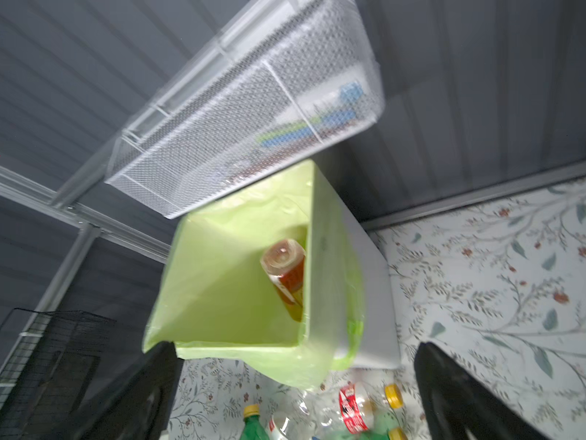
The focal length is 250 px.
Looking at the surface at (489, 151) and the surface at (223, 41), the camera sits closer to the surface at (223, 41).
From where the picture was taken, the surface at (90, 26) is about 31cm away.
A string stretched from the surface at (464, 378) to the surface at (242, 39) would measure 34cm.
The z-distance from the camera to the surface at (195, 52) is 33cm.
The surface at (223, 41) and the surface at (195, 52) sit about 7cm from each other.
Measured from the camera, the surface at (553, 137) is 39cm away.
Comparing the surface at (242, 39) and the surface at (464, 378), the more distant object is the surface at (242, 39).
